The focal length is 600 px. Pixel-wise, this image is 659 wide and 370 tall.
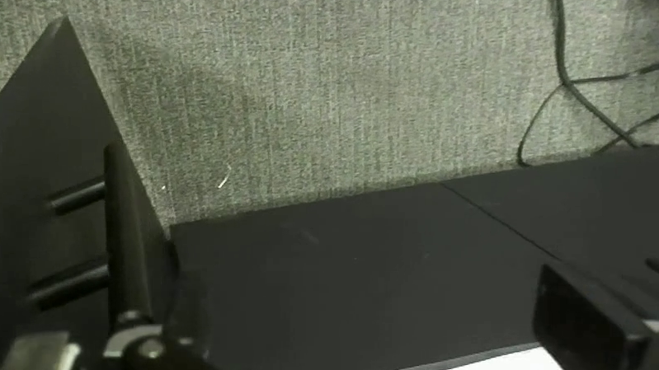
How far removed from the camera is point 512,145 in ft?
3.367

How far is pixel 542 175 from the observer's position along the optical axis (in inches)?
35.67

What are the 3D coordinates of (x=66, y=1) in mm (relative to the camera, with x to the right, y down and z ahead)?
(-353, -247, 798)

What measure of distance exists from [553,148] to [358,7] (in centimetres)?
41.0

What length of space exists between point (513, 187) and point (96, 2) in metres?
0.624

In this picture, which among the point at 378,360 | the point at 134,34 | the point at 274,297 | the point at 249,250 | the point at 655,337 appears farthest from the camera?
the point at 134,34

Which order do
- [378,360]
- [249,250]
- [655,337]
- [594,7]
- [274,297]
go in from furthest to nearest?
[594,7] → [249,250] → [274,297] → [378,360] → [655,337]

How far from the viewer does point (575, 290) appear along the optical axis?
0.150 m

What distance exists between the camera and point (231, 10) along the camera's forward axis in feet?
2.792

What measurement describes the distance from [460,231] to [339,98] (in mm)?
296

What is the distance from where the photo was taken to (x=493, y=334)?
0.549 m

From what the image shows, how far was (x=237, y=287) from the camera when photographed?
25.20 inches

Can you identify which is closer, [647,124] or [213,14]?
[213,14]

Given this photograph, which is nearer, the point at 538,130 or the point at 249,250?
the point at 249,250

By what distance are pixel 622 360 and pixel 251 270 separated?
22.31 inches

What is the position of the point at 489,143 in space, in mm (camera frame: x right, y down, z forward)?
(255, -65, 1015)

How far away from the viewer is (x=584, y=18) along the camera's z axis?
0.982 meters

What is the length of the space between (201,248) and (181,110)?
9.39 inches

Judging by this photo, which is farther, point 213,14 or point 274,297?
point 213,14

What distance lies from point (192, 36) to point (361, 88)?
0.855 ft

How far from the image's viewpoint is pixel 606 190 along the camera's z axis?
2.778 ft

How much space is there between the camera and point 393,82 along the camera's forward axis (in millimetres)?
941

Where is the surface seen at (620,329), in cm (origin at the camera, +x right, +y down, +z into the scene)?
(6.1, 3.1, 13.2)
